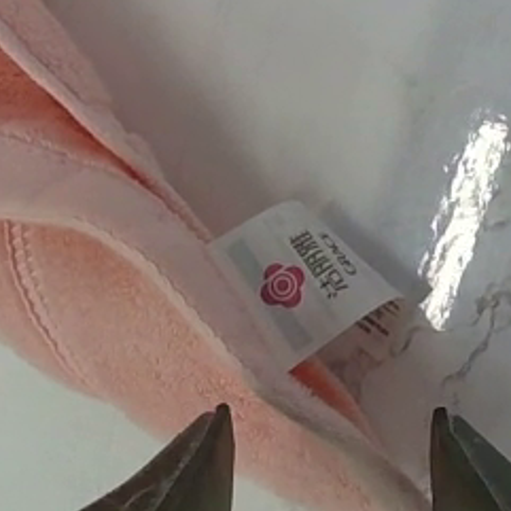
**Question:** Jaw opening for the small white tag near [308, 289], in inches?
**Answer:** My estimate is 0.9 inches.

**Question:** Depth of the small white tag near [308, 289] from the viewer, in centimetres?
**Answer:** Close to 16.2 centimetres.

